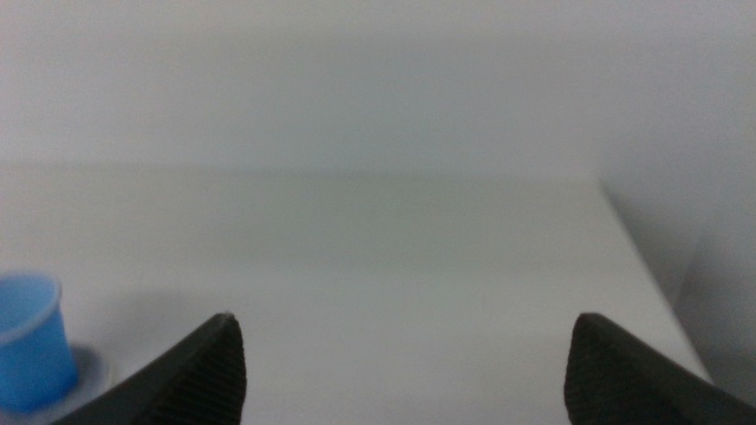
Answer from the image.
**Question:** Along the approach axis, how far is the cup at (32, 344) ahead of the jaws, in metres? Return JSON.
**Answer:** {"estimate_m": 0.174}

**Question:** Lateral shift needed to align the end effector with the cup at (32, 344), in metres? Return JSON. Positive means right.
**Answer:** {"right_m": -0.215}

